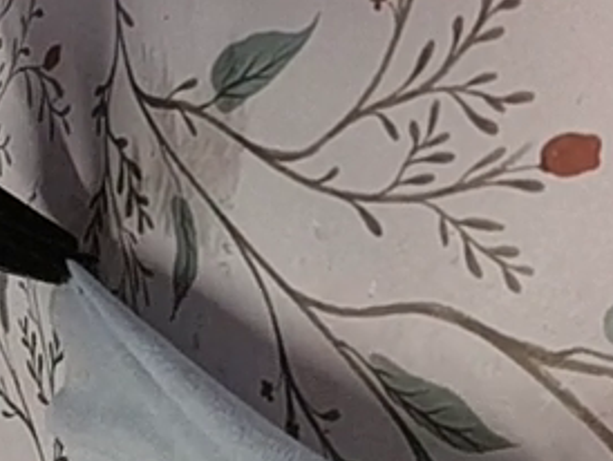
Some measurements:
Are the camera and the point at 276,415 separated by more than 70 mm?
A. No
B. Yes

B

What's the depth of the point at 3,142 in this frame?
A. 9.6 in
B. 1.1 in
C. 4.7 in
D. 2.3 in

A

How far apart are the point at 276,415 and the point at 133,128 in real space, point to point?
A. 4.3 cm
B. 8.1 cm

B

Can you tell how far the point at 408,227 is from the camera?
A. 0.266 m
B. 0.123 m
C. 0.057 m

B

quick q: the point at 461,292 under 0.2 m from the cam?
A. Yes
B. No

A

